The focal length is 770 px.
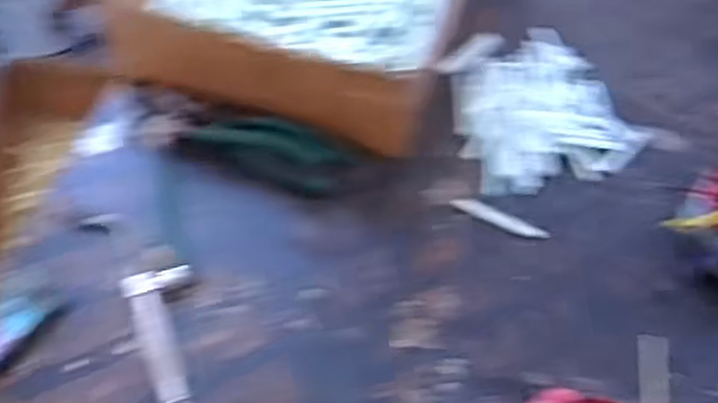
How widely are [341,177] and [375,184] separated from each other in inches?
1.07

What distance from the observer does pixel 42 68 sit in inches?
40.19

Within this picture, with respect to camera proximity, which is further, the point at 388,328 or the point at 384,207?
the point at 384,207

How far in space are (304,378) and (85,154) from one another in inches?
9.54

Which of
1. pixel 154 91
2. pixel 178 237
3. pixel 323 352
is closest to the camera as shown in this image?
pixel 323 352

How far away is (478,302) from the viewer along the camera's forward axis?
1.752 ft

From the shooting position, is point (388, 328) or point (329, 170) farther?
point (329, 170)

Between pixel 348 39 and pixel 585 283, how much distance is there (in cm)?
27.2

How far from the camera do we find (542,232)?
56.9cm

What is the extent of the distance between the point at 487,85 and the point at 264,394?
0.323 metres

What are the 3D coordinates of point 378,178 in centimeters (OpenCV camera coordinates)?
(1.8, -1.6, 59.6)

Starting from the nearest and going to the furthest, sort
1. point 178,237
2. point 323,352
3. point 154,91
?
point 323,352 < point 178,237 < point 154,91

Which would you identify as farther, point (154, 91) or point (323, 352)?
point (154, 91)

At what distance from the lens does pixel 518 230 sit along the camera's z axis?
1.873 ft

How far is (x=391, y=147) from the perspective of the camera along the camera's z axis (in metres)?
0.601

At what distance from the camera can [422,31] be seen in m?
0.648

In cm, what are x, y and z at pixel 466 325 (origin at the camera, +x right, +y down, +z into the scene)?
(7.6, 8.7, 52.3)

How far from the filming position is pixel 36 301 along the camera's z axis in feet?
1.672

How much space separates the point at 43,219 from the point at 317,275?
189 mm

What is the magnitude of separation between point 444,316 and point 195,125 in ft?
0.769

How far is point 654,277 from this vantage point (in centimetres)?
55.0

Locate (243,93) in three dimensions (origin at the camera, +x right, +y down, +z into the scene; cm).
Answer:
(-8.5, -7.9, 60.7)

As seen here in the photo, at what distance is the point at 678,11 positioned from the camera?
2.364 ft
